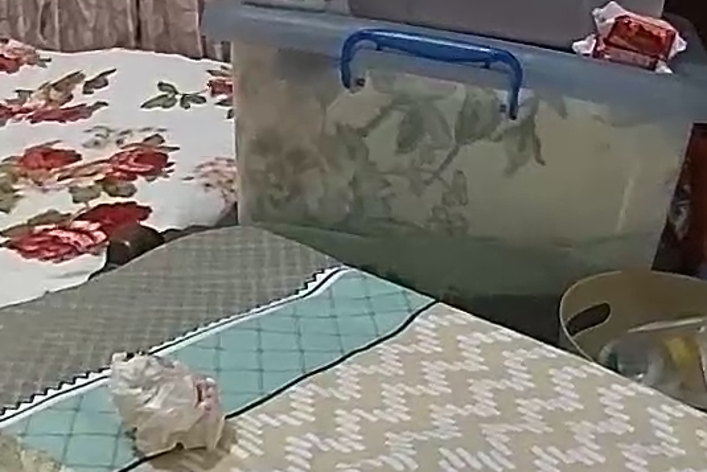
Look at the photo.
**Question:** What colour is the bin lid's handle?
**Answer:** Blue

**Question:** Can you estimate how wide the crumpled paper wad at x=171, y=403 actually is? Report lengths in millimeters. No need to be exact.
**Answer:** 54 mm

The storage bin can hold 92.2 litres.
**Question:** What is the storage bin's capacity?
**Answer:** 92.2 litres

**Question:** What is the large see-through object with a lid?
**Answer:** It's a plastic storage bin.

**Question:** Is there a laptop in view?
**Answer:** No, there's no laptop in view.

